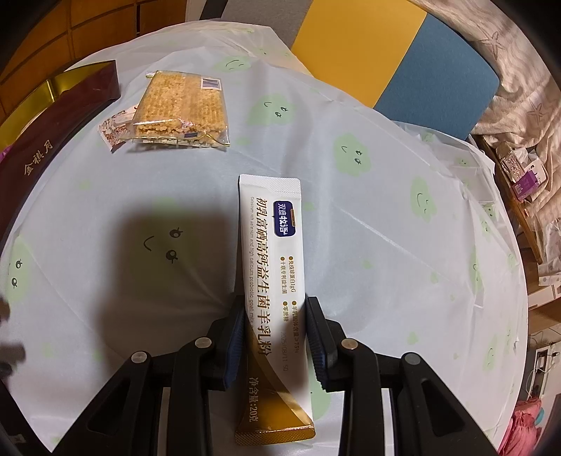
**Question:** Give the depth of the white goat-milk-powder sachet seen at x=272, y=253 relative to the camera.
(A) 4.9 inches (B) 2.5 inches (C) 0.7 inches (D) 1.3 inches
**Answer:** (A)

**Question:** What is the depth value of the spot at pixel x=159, y=255?
(A) 2.4 inches (B) 4.6 inches
**Answer:** (B)

**Question:** If you measured straight from the spot at pixel x=417, y=230 to the white goat-milk-powder sachet seen at x=272, y=253 with a ruler, what would you get?
(A) 47.3 inches (B) 6.0 inches (C) 11.9 inches (D) 23.7 inches
**Answer:** (B)

**Question:** distance the spot at pixel x=327, y=252 and the spot at pixel x=288, y=330
(A) 0.3 inches (B) 2.4 inches (C) 0.6 inches (D) 1.2 inches
**Answer:** (B)

**Question:** Give the depth of the spot at pixel x=193, y=174 relative to the camera.
(A) 3.0 inches (B) 5.6 inches
**Answer:** (B)

**Question:** What is the depth value of the spot at pixel x=288, y=330?
(A) 9.0 inches (B) 2.0 inches (C) 19.1 inches (D) 4.2 inches
**Answer:** (D)

**Question:** Compute the depth difference, the spot at pixel x=414, y=250 minus the spot at pixel x=327, y=252. I need it in inches.
**Answer:** 0.9 inches

